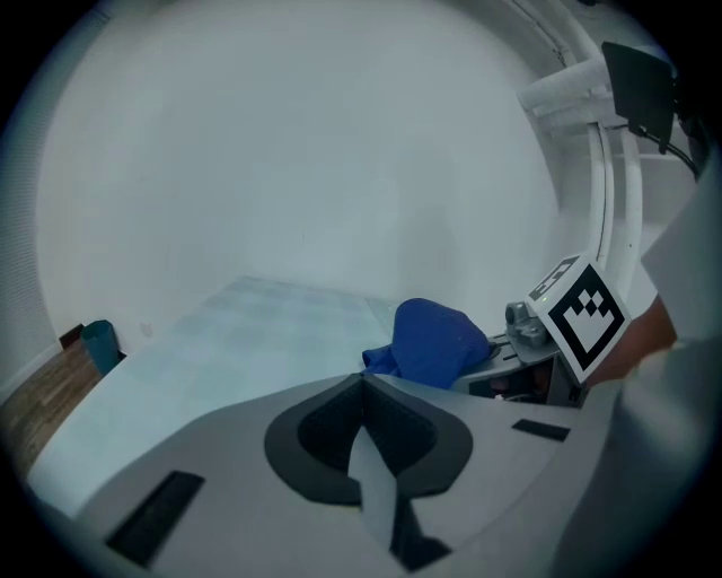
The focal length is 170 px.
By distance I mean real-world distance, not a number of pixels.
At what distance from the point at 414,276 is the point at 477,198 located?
409 millimetres

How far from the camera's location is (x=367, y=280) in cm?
55.7

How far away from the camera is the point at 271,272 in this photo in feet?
1.605

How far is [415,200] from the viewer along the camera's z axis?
50.6 centimetres

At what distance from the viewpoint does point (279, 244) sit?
47.1cm

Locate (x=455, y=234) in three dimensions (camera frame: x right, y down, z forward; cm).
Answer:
(35.1, -20.6, 56.5)

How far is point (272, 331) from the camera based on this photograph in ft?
0.912

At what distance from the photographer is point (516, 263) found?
668 mm

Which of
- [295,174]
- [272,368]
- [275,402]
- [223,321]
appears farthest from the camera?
[295,174]

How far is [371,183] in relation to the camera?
0.469 metres

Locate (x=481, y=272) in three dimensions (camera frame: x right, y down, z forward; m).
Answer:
(0.517, -0.074, 0.636)

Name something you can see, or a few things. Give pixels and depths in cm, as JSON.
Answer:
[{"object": "bunched blue cloth", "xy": [434, 341], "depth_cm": 14.3}]

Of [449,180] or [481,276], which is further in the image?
[481,276]

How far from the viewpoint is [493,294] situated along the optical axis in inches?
27.06

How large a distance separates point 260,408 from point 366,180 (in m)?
0.562

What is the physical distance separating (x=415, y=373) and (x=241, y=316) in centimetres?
31.5

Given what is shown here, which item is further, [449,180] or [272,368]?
[449,180]

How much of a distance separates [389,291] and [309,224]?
34.1cm
